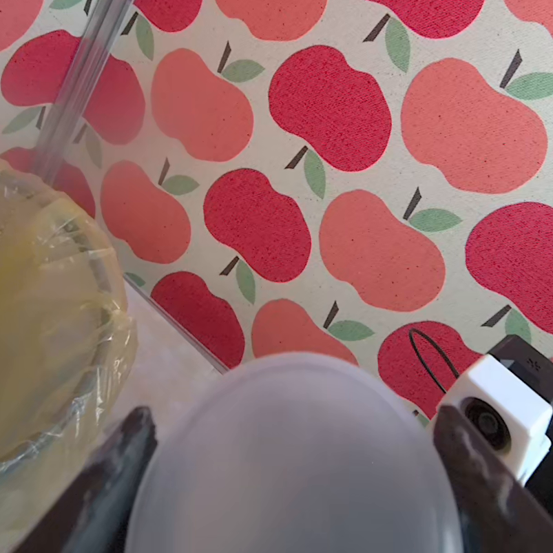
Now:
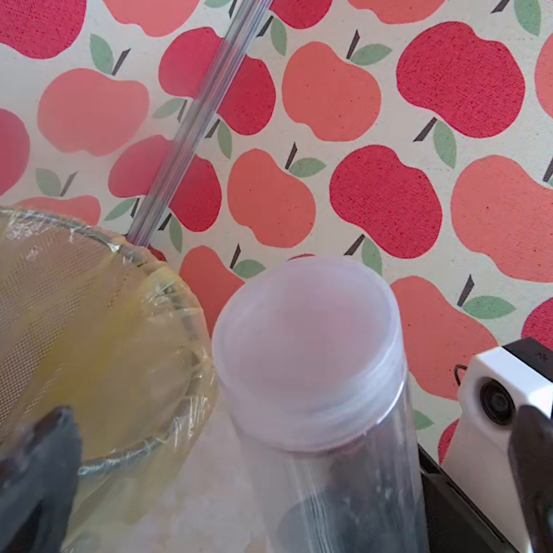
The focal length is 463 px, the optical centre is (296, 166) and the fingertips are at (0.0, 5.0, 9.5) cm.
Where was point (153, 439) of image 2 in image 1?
[42, 434]
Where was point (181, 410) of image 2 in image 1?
[83, 387]
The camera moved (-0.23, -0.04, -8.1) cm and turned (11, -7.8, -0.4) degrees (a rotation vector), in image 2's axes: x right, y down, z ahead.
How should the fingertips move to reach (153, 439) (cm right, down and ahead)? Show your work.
Match in image 1: (42, 434)
Lens distortion: small
Without the rotation = (42, 434) rotated by (-11, 7.8, 0.4) degrees = (88, 543)
Shift in y = 543 - 439 = 104 px
Pixels from centre = 543 - 166 = 377 px
Depth = (focal length * move down - pixels from centre * move ahead) / shift = (463 * (-0.04) - 377 * (-8.1)) / 104 = (-18.52 - (-3053.7)) / 104 = 3035.18 / 104 = 29.2 cm
Right of the camera ≈ -9.0 cm
Down from the camera ≈ 16.2 cm
From the fingertips = (right, down, depth) - fingertips = (-9.0, 16.2, 29.2) - (0.0, 5.0, 9.5) = (-9.0, 11.2, 19.7) cm
Between the fingers? no
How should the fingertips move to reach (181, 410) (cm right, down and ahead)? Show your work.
Match in image 1: (83, 387)
Lens distortion: small
Without the rotation = (83, 387) rotated by (-11, 7.8, 0.4) degrees = (134, 491)
Shift in y = 491 - 410 = 81 px
Pixels from centre = 491 - 166 = 325 px
Depth = (focal length * move down - pixels from centre * move ahead) / shift = (463 * (-0.04) - 325 * (-8.1)) / 81 = (-18.52 - (-2632.5)) / 81 = 2613.98 / 81 = 32.3 cm
Right of the camera ≈ -8.0 cm
Down from the camera ≈ 16.0 cm
From the fingertips = (right, down, depth) - fingertips = (-8.0, 16.0, 32.3) - (0.0, 5.0, 9.5) = (-8.0, 11.0, 22.8) cm
Between the fingers? no
